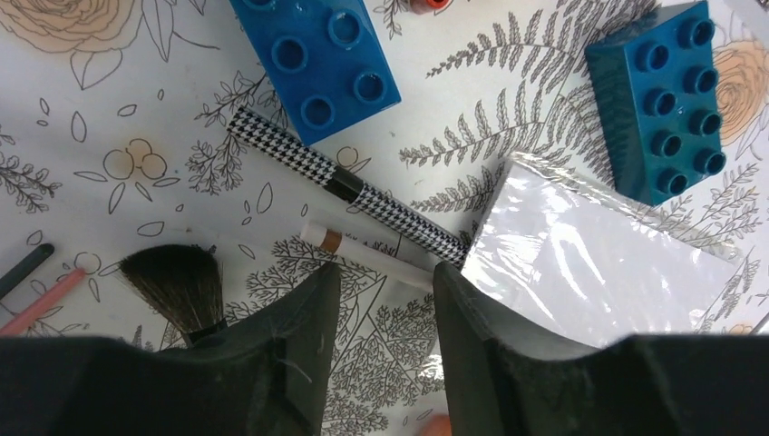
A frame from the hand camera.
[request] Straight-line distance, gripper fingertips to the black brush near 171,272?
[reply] 73 mm
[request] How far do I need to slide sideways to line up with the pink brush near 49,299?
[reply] Left 112 mm
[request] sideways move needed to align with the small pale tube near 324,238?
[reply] Left 22 mm
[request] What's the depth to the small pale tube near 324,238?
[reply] 141 mm
